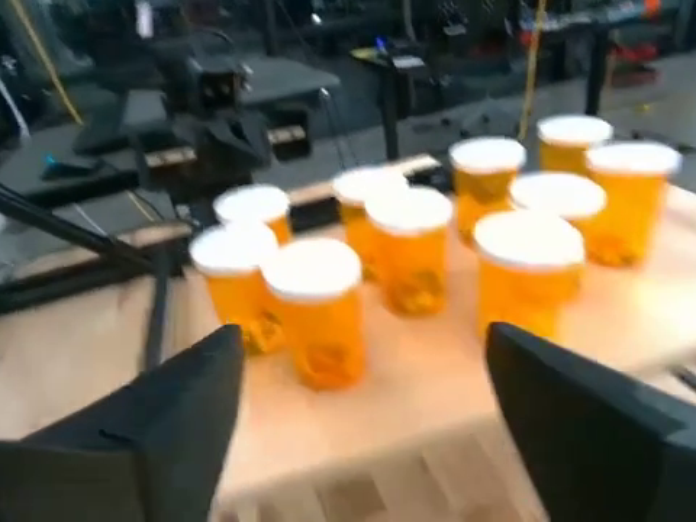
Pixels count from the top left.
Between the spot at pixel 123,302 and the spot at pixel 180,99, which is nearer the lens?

the spot at pixel 180,99

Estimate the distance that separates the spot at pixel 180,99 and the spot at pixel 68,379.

12.9 inches

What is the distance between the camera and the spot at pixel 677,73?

166.7 inches

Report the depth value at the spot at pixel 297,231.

27.8 inches

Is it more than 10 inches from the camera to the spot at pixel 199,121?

yes

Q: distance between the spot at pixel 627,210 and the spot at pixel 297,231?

19.2 inches

